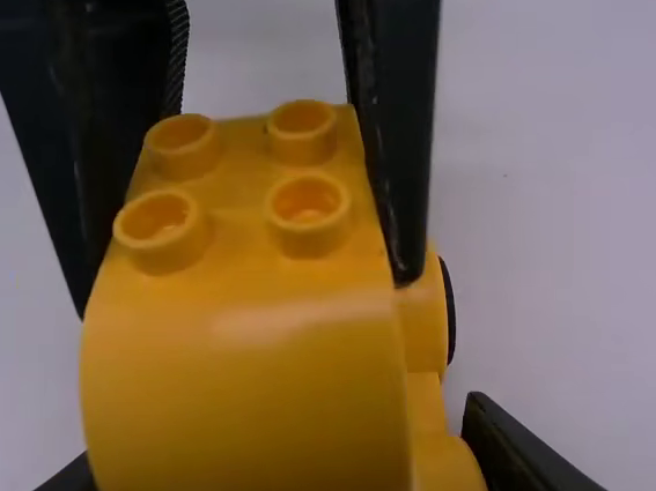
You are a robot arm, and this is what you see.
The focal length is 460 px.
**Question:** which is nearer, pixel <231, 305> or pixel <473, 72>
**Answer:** Pixel <231, 305>

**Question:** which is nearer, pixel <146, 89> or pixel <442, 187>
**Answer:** Pixel <146, 89>

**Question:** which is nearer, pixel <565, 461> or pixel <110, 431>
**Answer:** Pixel <110, 431>

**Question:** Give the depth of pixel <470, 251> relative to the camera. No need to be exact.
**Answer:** 0.13 m

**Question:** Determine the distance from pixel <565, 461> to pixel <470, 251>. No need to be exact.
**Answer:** 0.07 m

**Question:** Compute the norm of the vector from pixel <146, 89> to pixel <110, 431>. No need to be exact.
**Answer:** 0.06 m

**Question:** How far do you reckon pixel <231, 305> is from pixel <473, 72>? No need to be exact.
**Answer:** 0.18 m

